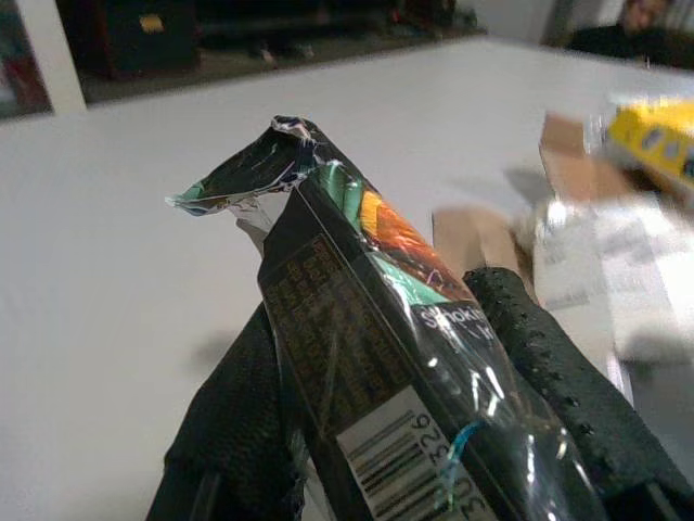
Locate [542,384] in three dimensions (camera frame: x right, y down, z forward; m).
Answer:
(0.026, 0.018, 0.061)

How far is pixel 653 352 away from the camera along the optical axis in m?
0.19

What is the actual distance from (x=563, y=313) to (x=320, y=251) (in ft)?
0.67

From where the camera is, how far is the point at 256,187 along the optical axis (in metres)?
0.08

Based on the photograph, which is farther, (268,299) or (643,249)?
(643,249)

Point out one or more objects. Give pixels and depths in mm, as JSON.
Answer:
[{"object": "dark snack wrapper", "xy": [358, 315], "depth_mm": 59}]

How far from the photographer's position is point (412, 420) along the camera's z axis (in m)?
0.06

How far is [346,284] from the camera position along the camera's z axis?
6.1 cm

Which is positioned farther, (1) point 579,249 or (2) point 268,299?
(1) point 579,249

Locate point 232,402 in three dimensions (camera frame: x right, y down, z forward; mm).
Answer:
(-17, 20, 61)

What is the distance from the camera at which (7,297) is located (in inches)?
9.27

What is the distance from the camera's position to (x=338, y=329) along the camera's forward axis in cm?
6.0

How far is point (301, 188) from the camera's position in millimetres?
71

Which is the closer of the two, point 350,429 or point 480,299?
point 350,429

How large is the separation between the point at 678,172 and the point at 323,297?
1.295ft

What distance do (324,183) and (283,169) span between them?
0.033 feet

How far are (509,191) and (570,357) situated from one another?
1.139 feet

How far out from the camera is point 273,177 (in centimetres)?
7.6
